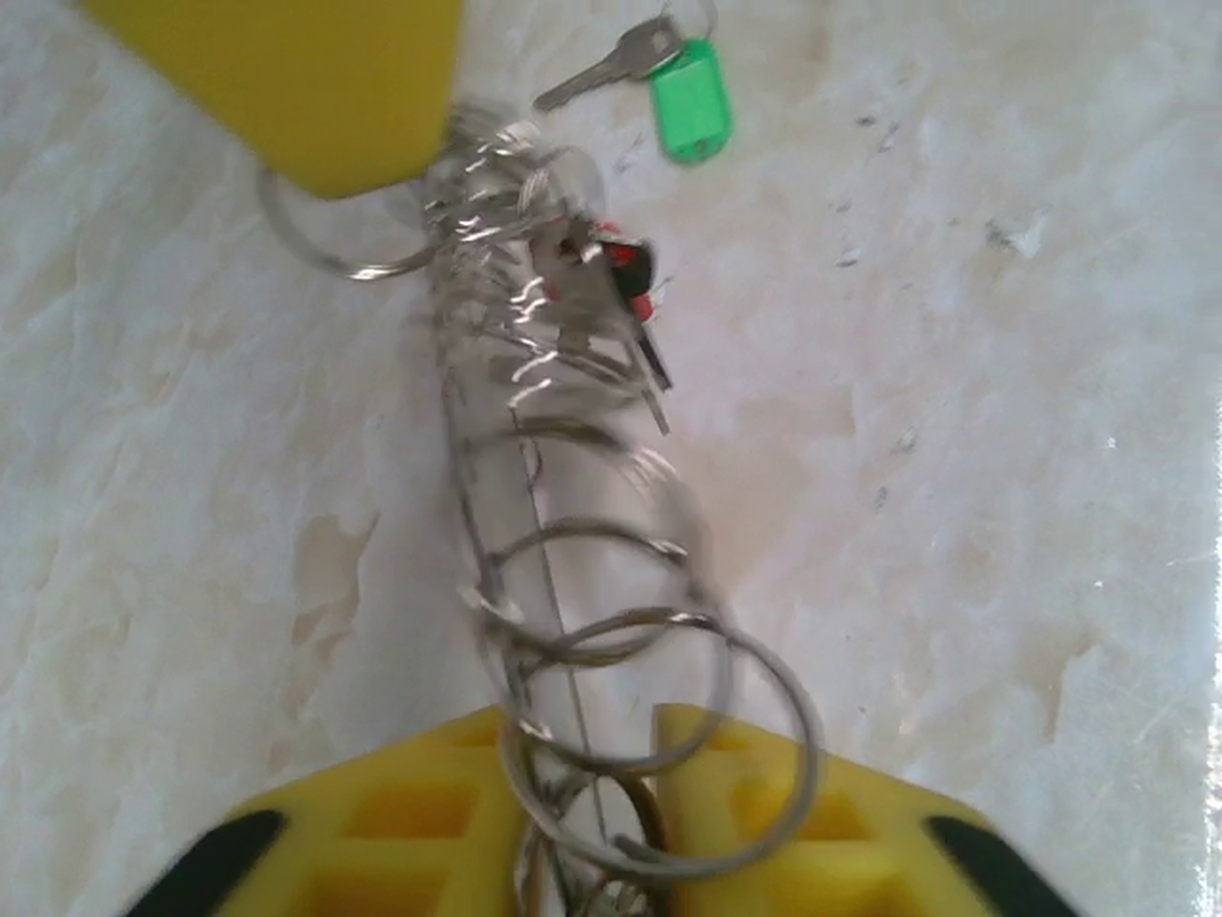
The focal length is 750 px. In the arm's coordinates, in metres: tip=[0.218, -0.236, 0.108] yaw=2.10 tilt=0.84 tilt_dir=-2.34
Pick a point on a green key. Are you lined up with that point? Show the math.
Green key: at (690, 86)
Going straight down, the gripper lands at: (717, 736)
Offset right in the image ≈ 0.003 m
Offset up in the image ≈ 0.191 m
Image right, in the arm's axes = (cos(yaw), sin(yaw)) = (cos(2.10), sin(2.10)) = (-0.505, 0.863)
Image up, in the arm's axes = (-sin(yaw), cos(yaw)) = (-0.863, -0.505)
Move = offset right · image right + offset up · image up = 0.003 · (-0.505, 0.863) + 0.191 · (-0.863, -0.505) = (-0.166, -0.094) m
Goal = tip + move = (0.218, -0.236) + (-0.166, -0.094) = (0.052, -0.330) m
Length of the move = √((-0.166)² + (-0.094)²) = 0.191 m
Lined up (within 0.02 m)? 0.191 ≥ 0.02, so no
